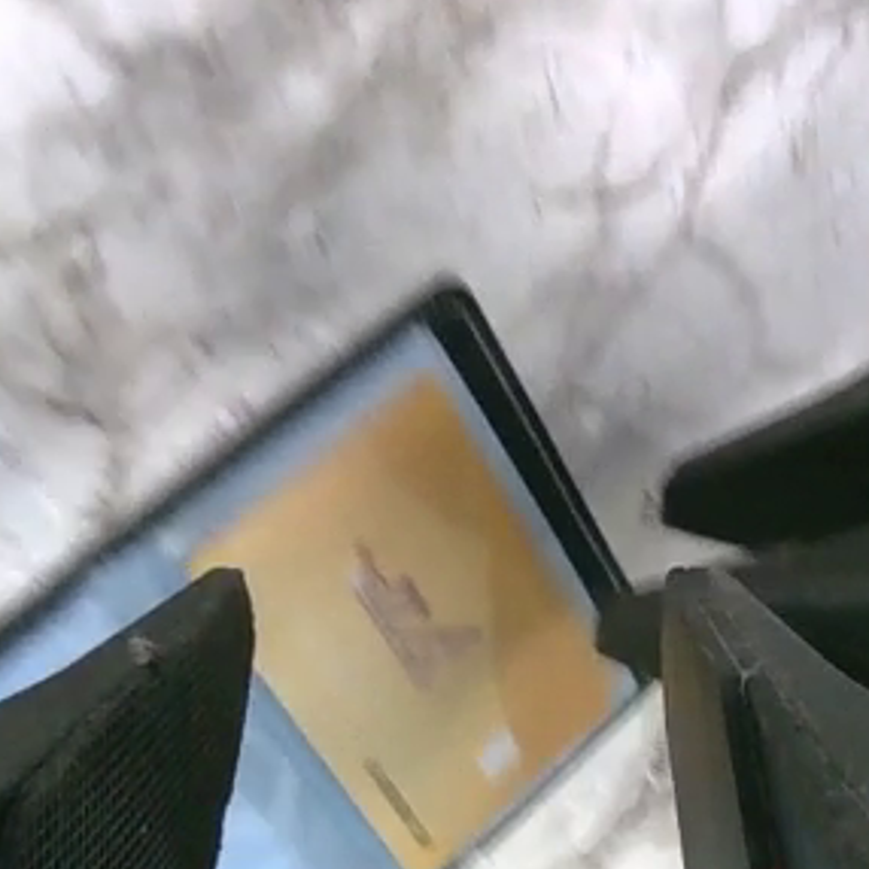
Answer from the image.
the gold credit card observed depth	25 cm
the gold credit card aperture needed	6 cm
